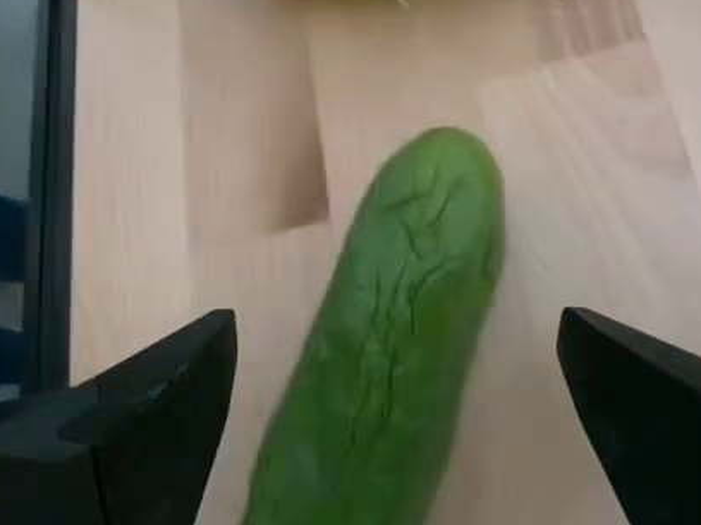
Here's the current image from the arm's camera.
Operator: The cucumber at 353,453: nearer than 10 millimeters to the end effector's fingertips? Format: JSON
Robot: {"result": false}
